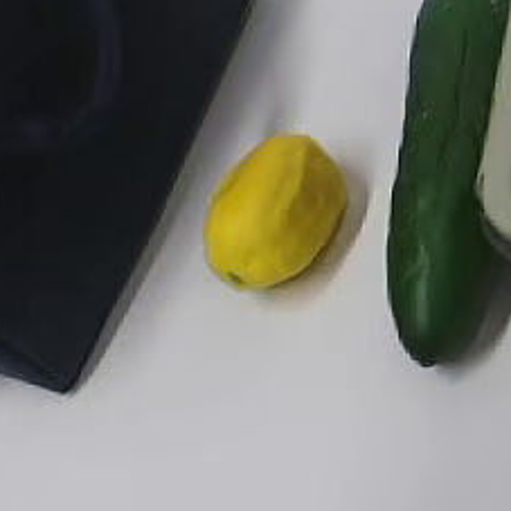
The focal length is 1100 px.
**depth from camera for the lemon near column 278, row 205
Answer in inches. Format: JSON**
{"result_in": 16.6}

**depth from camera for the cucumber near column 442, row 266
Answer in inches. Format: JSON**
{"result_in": 14.8}

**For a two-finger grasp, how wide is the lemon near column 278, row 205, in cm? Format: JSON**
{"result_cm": 6.2}

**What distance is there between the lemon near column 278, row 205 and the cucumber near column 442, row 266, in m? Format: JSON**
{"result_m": 0.073}

